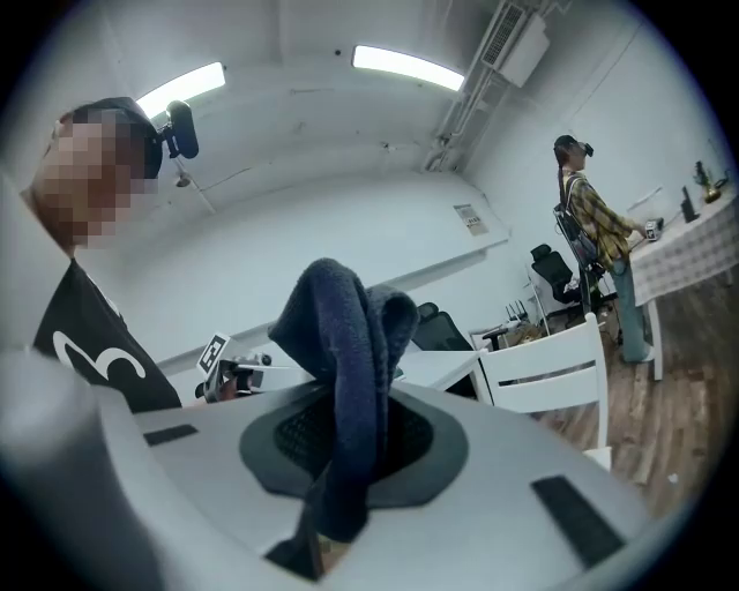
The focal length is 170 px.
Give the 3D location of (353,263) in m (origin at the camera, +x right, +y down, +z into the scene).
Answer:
(-0.091, -0.307, 1.669)

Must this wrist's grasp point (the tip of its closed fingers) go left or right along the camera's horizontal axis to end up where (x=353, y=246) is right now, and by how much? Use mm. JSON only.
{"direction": "left", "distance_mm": 88}

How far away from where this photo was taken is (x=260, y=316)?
4.567 feet

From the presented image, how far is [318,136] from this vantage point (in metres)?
1.52

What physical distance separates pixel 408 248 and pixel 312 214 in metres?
1.11

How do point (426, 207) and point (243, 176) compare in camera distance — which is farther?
point (426, 207)

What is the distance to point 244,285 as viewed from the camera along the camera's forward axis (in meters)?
1.44

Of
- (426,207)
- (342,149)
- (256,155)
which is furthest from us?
(426,207)

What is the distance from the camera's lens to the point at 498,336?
1.17 m

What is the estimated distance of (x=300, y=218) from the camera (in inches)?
68.12

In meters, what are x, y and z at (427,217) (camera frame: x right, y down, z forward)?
(0.806, -0.976, 2.009)

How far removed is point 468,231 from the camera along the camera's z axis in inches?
81.35

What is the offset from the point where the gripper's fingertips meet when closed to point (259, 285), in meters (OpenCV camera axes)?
(-0.945, -0.143, 1.359)

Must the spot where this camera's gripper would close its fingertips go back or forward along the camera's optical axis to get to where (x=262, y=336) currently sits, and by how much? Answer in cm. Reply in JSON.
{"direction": "forward", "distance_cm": 135.5}

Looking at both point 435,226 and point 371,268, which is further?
point 435,226

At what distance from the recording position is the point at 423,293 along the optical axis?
1.83 m

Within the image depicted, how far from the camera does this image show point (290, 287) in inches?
59.25

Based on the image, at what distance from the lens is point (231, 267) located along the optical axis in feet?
4.82

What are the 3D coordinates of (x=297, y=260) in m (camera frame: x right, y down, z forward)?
(-0.628, -0.336, 1.591)

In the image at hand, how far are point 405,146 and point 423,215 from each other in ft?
3.17

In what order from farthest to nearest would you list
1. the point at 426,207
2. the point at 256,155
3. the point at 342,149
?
1. the point at 426,207
2. the point at 342,149
3. the point at 256,155

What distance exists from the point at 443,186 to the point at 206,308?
133.38 inches

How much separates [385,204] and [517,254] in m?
2.28

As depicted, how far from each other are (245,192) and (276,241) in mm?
800

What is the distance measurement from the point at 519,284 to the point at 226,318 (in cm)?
362.7

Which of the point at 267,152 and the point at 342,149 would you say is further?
the point at 342,149

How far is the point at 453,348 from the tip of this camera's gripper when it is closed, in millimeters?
1551
